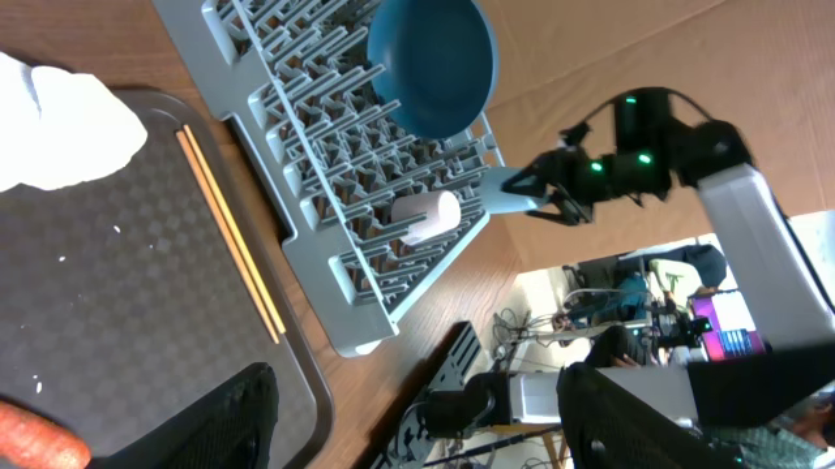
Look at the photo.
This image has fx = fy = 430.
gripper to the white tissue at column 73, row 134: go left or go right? Left for the white tissue at column 73, row 134.
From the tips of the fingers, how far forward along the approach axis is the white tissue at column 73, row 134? Estimated 25.8 cm.
